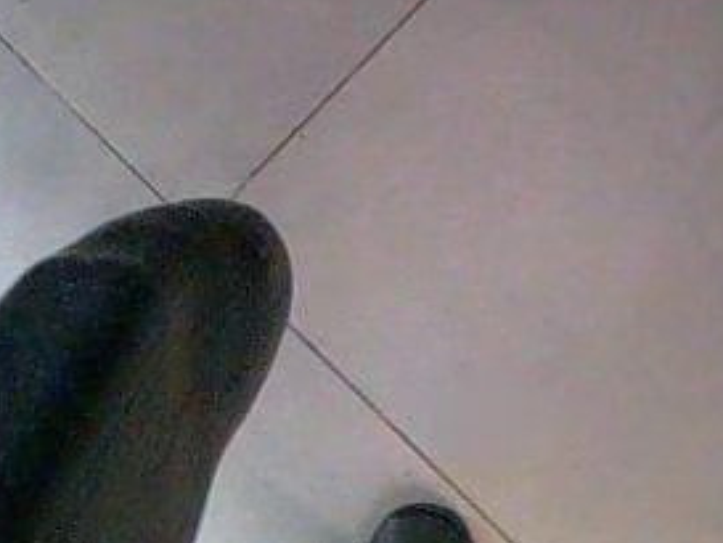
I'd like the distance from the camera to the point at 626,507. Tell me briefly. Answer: It's 627 mm away.
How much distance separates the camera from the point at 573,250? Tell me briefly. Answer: About 638 mm from the camera.
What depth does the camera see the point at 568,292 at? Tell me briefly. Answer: Roughly 637 mm.
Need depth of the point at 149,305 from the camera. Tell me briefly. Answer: It's about 76 mm away.
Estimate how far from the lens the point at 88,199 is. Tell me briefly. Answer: Around 683 mm.
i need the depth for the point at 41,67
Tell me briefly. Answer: It's about 689 mm away.
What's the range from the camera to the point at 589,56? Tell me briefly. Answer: About 643 mm.
